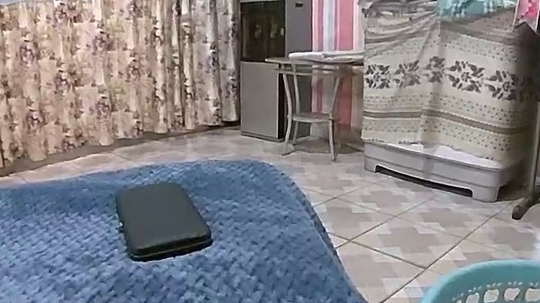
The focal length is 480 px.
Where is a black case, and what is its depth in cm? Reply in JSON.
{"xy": [160, 220], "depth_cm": 48.2}
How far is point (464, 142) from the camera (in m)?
1.99
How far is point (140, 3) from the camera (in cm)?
266.3
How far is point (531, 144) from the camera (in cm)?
202.3
